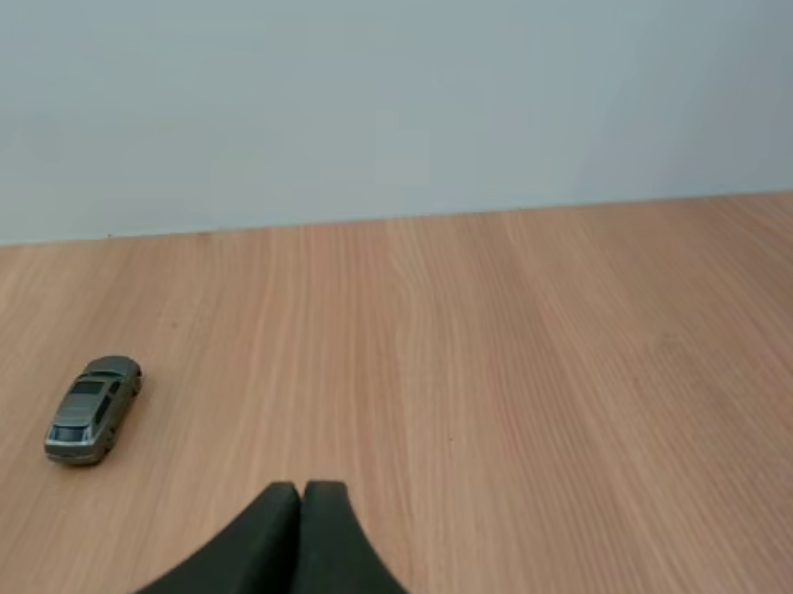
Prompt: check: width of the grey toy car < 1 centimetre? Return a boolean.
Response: false

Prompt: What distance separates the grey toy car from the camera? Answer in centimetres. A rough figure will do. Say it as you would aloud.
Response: thirty centimetres

